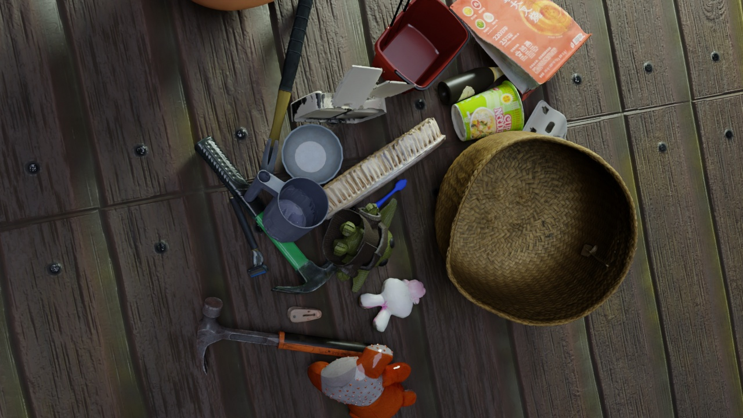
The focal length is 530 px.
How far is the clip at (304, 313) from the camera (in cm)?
93.0
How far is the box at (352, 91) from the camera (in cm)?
86.3
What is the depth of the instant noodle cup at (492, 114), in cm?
97.7
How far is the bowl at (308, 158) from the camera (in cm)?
93.4
